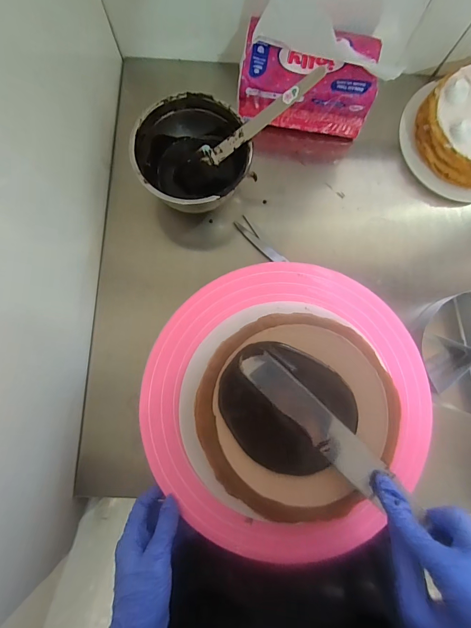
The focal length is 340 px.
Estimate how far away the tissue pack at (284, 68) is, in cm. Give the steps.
Edges: (239, 65), (378, 89)
True size ~ 20.9 cm
Size in pixels = sqrt((378 - 239)**2 + (89 - 65)**2) = 141 px
Distance from the camera = focal length * true size / size in pixels = 340 * 20.9 / 141 = 50.4 cm
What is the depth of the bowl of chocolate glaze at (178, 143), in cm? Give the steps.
Edges: (129, 152), (253, 152)
True size ~ 17.5 cm
Size in pixels = 253 - 129 = 124 px
Distance from the camera = focal length * true size / size in pixels = 340 * 17.5 / 124 = 48.0 cm
